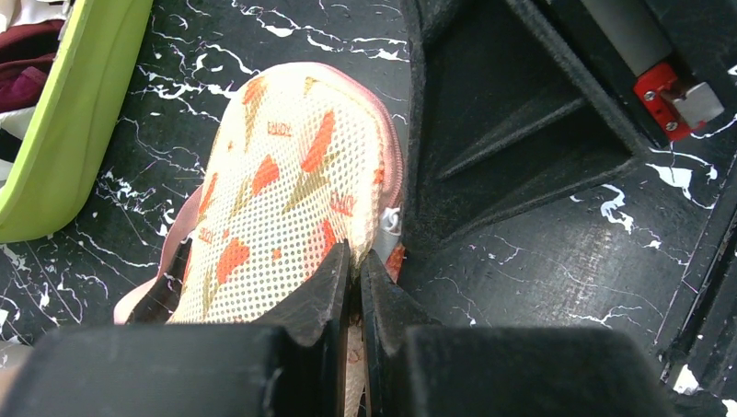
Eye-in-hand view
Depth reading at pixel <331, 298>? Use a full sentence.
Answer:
The distance between the camera and pixel <331, 298> comes out to 94 millimetres.
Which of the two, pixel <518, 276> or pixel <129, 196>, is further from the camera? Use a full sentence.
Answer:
When pixel <518, 276> and pixel <129, 196> are compared by camera distance, the farther is pixel <129, 196>.
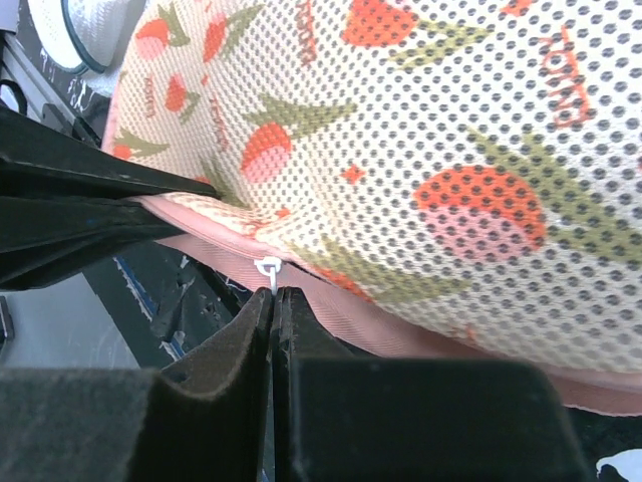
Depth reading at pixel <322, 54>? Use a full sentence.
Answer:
The distance between the camera and pixel <322, 54> comes out to 132 millimetres.
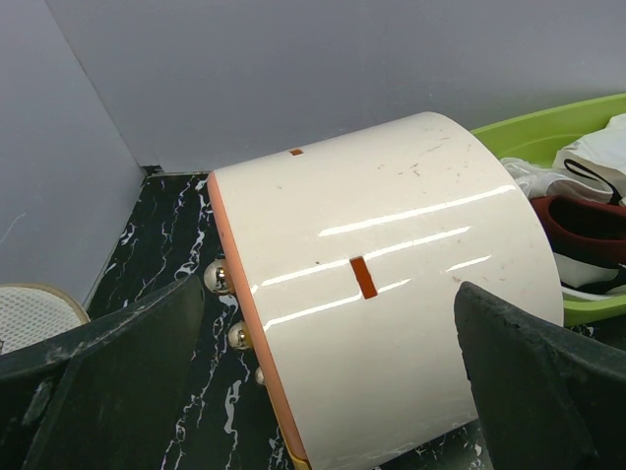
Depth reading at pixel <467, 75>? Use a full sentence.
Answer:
The distance between the camera and pixel <467, 75> comes out to 556 millimetres.
